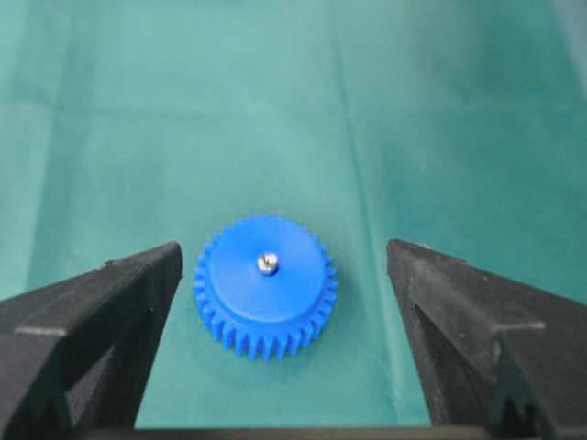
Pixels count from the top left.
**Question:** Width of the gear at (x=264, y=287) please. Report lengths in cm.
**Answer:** The gear at (x=264, y=287): about 9.1 cm.

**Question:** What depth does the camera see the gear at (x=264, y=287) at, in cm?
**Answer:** It's roughly 36.6 cm from the lens.

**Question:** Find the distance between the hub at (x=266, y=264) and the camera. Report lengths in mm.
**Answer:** Around 369 mm.

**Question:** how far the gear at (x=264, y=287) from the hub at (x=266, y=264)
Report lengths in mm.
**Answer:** Close to 14 mm.

